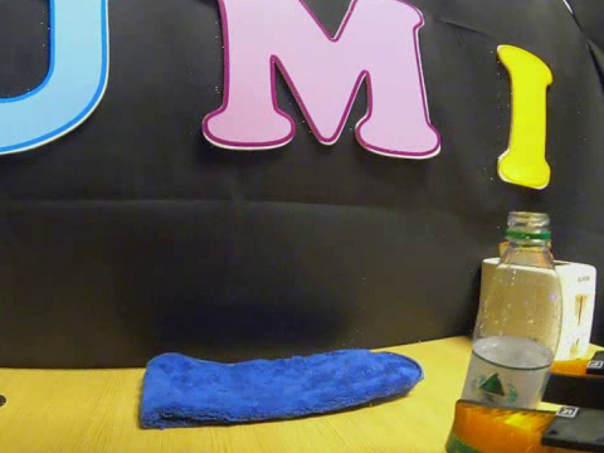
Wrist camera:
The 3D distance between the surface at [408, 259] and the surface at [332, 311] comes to 5.6 inches.
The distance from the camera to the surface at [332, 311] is 21.6 inches.
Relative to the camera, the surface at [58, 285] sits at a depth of 16.4 inches.
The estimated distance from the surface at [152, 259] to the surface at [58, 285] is 5.0 inches.
